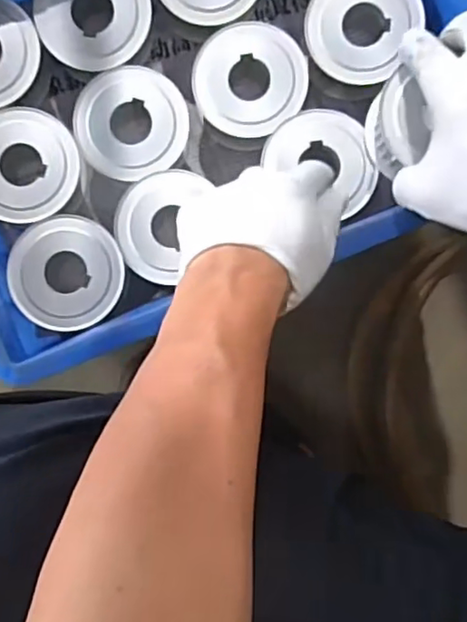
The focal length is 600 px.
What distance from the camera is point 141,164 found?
445mm

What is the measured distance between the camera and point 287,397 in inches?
27.05

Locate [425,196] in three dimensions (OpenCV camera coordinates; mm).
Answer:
(116, -70, 371)

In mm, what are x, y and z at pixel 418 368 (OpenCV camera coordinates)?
(209, 64, 701)

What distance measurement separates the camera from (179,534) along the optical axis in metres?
0.226

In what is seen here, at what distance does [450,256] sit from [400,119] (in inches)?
12.81

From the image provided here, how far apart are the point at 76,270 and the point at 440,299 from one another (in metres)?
0.441

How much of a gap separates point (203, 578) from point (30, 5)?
1.323 ft

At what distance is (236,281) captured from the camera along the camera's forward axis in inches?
12.29

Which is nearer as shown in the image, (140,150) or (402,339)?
(140,150)

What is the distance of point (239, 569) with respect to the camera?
9.29 inches

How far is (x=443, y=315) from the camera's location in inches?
27.81

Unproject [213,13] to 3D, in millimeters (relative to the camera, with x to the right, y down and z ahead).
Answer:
(-15, -223, 442)

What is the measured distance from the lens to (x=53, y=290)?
43.7 cm

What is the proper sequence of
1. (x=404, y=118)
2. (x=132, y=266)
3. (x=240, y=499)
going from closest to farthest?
(x=240, y=499), (x=404, y=118), (x=132, y=266)

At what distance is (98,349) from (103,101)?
185 mm

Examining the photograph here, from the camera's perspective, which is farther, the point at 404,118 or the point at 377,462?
the point at 377,462

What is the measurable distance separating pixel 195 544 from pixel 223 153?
1.172 ft

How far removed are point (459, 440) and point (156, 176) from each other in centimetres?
48.0

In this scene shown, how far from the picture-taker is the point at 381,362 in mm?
685

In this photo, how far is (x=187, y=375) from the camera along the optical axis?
0.271 m

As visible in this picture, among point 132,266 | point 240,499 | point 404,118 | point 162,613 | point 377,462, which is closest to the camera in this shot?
point 162,613

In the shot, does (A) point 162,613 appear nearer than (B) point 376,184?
Yes
